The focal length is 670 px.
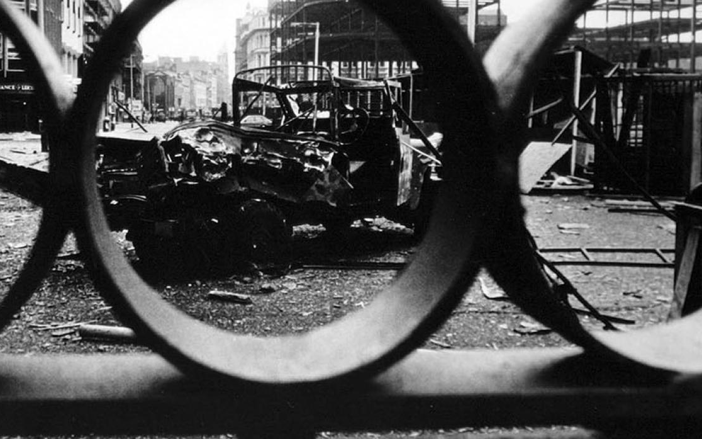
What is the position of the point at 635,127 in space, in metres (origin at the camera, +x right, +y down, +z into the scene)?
(5.89, -2.00, 15.21)

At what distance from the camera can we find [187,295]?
18.7ft

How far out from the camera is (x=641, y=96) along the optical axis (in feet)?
49.7

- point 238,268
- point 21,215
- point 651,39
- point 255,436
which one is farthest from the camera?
point 651,39

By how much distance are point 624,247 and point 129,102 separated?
47231 millimetres

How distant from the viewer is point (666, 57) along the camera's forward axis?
32.2m

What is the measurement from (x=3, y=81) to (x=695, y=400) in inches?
1321

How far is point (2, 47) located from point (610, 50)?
94.3ft

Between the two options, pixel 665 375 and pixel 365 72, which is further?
pixel 365 72

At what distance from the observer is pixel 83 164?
956 millimetres

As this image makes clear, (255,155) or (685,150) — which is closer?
(255,155)

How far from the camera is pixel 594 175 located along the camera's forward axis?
14273 mm

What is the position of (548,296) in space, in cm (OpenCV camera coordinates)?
(30, 12, 113)

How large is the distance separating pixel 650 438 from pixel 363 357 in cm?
55

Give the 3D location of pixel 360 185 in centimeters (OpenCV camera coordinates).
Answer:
(8, -39, 768)

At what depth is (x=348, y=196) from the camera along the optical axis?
7.25 meters

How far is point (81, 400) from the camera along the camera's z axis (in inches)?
42.1

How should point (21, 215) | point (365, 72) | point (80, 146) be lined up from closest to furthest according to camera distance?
point (80, 146) < point (21, 215) < point (365, 72)

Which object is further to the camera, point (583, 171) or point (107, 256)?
point (583, 171)

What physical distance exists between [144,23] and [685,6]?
30.3 meters

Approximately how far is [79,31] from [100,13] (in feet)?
45.9

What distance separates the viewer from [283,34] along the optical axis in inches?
1434

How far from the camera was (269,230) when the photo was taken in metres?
6.58
